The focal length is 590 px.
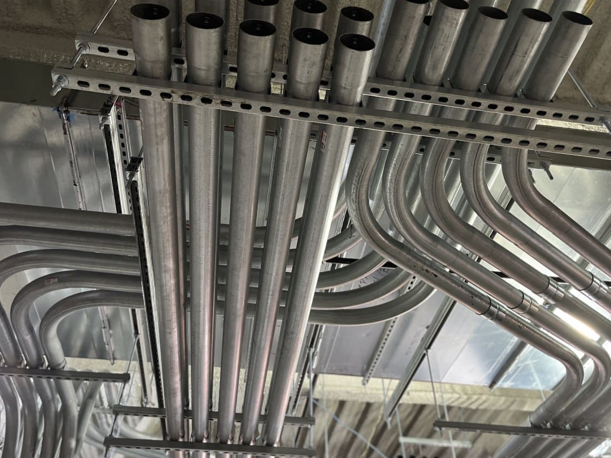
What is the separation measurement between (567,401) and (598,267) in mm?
1254

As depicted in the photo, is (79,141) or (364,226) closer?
(364,226)

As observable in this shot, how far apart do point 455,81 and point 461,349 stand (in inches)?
89.5

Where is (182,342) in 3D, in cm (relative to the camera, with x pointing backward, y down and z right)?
(-234, 45, -49)

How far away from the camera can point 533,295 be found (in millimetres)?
2852

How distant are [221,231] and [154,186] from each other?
726 mm

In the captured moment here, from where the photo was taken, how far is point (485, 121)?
166 cm

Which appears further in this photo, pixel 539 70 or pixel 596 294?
pixel 596 294

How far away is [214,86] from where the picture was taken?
1405 millimetres

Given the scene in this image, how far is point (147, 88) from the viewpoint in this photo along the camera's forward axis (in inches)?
53.6

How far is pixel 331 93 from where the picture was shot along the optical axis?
4.74 ft

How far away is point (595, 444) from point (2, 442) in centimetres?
346

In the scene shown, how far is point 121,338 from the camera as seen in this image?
11.0 ft

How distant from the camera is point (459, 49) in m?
1.74

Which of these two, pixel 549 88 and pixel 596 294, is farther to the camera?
pixel 596 294

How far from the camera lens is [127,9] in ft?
7.27

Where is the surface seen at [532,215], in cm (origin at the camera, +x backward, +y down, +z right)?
(-193, -4, 74)

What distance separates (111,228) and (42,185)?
493mm

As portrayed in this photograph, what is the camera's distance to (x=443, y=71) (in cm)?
152

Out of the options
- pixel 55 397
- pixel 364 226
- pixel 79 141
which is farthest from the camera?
pixel 55 397

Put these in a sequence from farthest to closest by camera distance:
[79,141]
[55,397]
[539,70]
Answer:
[55,397]
[79,141]
[539,70]

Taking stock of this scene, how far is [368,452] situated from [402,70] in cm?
522

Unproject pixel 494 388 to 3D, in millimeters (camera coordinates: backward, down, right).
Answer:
(-3973, 1079, 1275)
